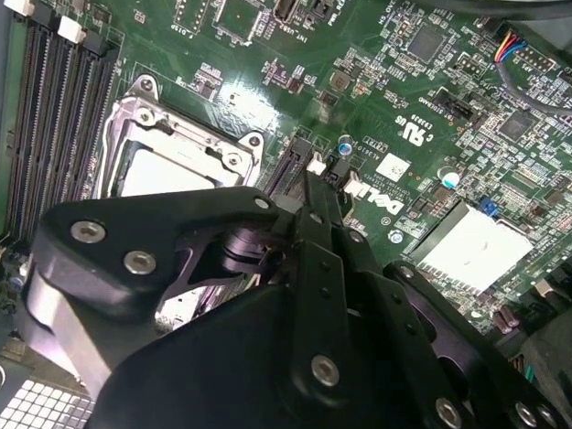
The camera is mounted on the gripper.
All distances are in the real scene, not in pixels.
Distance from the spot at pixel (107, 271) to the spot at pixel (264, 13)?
I'd say 12.7 cm.
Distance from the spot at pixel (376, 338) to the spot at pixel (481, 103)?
I'd say 12.7 cm.
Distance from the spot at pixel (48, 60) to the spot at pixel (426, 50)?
I'd say 16.7 cm.
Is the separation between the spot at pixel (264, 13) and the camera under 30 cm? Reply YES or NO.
YES
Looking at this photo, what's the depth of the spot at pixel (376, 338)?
Around 8.8 cm.
